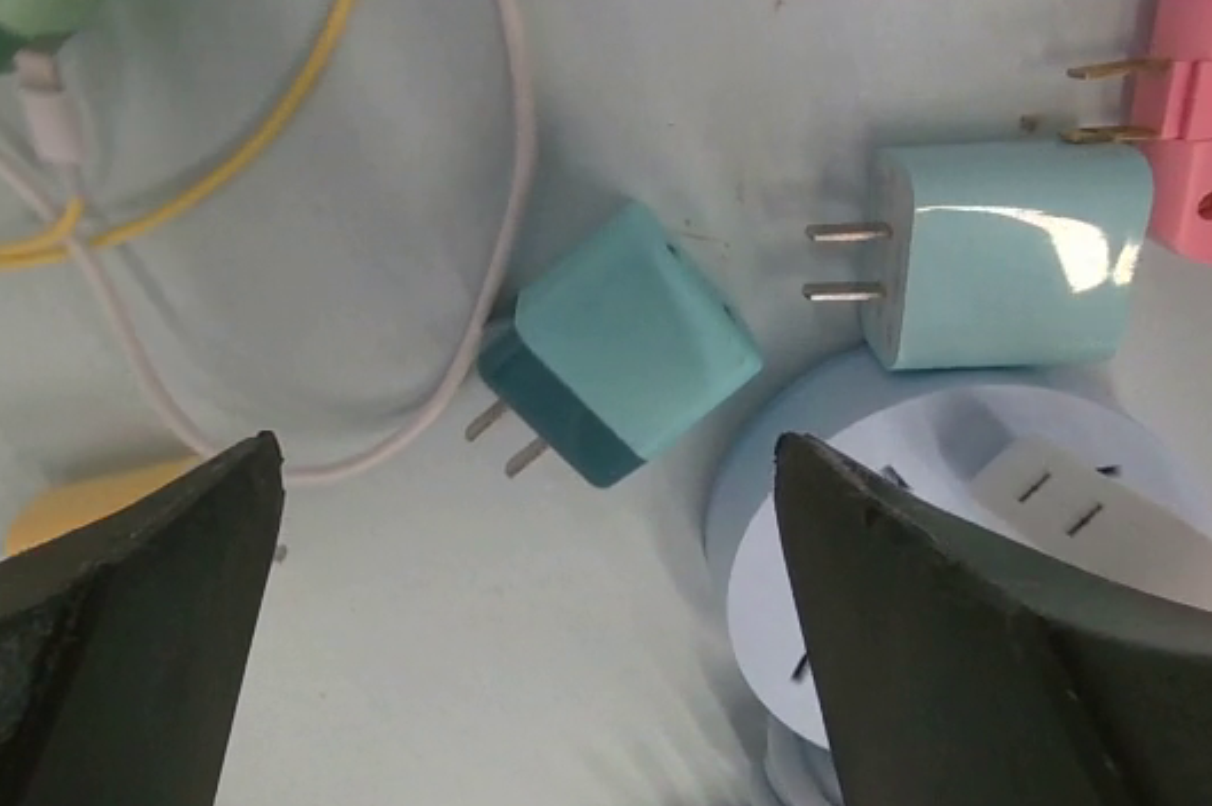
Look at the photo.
Prompt: Edge to edge, how wide is the two-tone teal plug located at (x=617, y=349)? Answer in centimetres.
Response: Approx. 4.5 centimeters.

Prompt: Given the two-tone teal plug located at (x=617, y=349) and the white plug located at (x=1071, y=509), return the one farther from the camera.
Response: The two-tone teal plug.

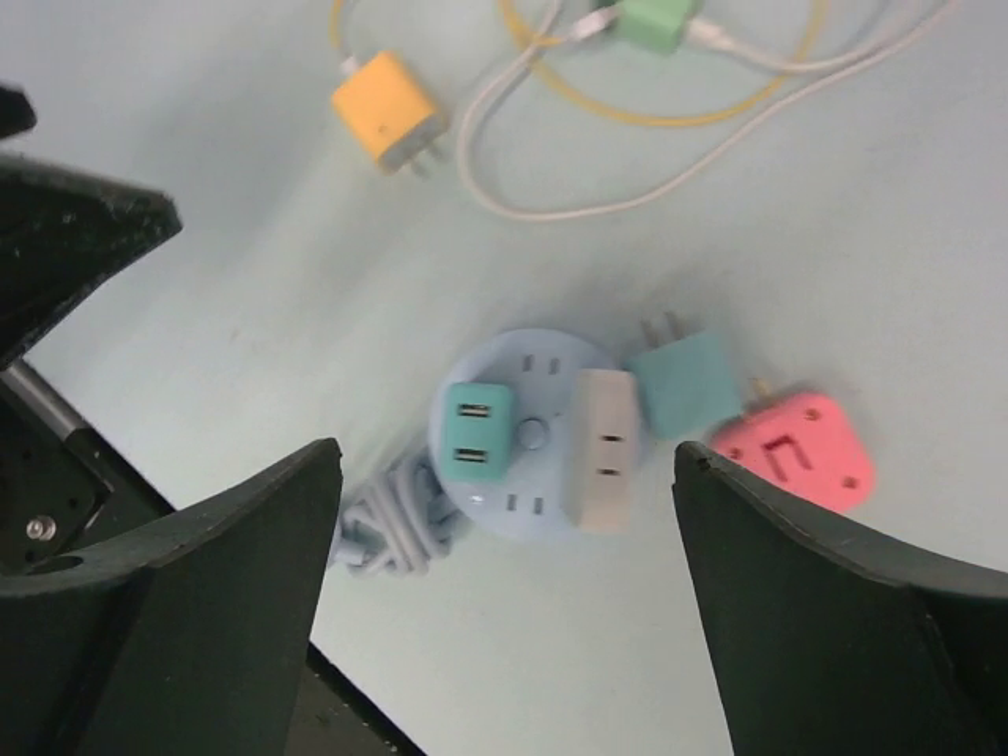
Prompt: Edge to edge, how wide is the light teal plug located at (x=478, y=426)? Answer in centimetres.
Response: Approx. 2.8 centimeters.

Prompt: Given the pink square plug located at (x=799, y=441) and the white adapter located at (x=604, y=410), return the one farther from the camera.
Response: The pink square plug.

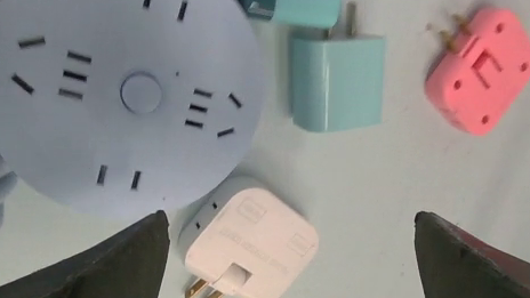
Prompt: Edge to edge, how wide is the pink plug located at (x=488, y=65)? Answer in centimetres.
Response: Approx. 6.8 centimeters.

